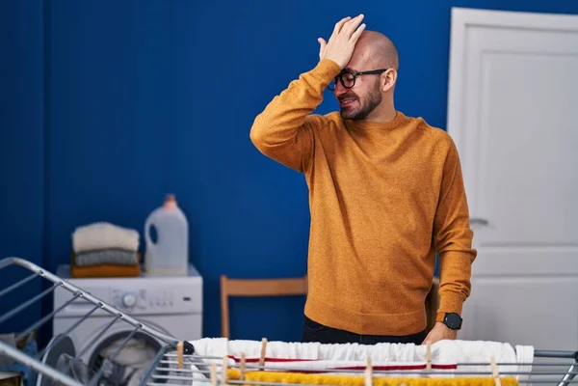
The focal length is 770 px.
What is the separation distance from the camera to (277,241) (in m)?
3.75

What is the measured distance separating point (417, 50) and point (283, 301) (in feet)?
4.56

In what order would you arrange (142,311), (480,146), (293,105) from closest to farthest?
1. (293,105)
2. (142,311)
3. (480,146)

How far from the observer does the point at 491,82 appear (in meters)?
3.85

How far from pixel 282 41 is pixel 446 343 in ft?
7.81

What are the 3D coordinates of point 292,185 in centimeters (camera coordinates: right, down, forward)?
(2, -3, 375)

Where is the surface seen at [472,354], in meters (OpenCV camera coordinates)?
(0.36, 0.32, 1.53)

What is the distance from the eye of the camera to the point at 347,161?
78.6 inches

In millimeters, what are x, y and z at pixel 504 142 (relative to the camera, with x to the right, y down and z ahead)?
(1081, -254, 3887)

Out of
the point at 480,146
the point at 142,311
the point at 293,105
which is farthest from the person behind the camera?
the point at 480,146

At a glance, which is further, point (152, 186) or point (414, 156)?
point (152, 186)

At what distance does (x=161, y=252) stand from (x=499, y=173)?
5.66ft

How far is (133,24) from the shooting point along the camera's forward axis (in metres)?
3.53

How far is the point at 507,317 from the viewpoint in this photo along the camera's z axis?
3.90 meters

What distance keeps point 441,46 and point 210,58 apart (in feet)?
3.75

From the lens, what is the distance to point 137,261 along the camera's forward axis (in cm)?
329

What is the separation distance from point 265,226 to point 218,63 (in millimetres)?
806

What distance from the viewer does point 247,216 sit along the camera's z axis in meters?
3.71

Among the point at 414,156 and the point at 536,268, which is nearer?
the point at 414,156

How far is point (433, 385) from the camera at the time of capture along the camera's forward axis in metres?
1.38

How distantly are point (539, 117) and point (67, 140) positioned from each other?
2316 mm

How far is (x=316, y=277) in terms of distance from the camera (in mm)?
2018
